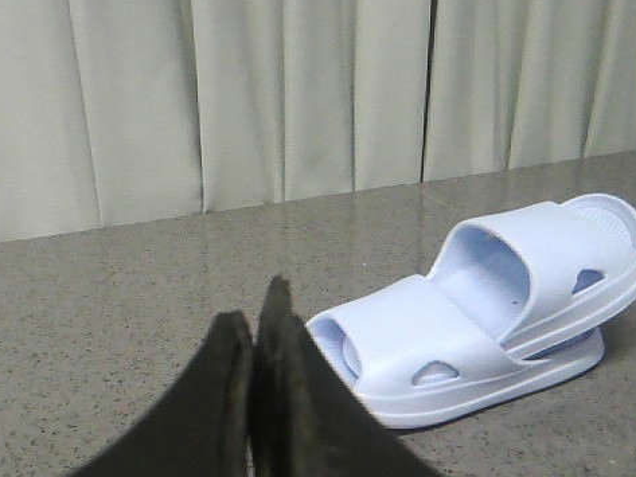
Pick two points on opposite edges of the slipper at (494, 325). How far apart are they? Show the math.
Physical size ≈ 12.1 cm
Opposite edges: (460, 223), (518, 395)
Size in pixels = √((518 − 460)² + (395 − 223)²) = 182 px
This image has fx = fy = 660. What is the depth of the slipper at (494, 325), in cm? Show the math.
Distance = focal length × physical size / size in pixels = 660 × 12.1 / 182 = 43.9 cm
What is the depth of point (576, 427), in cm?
39.9
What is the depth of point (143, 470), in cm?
6.8
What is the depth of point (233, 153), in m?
0.75
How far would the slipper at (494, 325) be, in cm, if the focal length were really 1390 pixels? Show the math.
Distance = focal length × physical size / size in pixels = 1390 × 12.1 / 182 = 92.4 cm
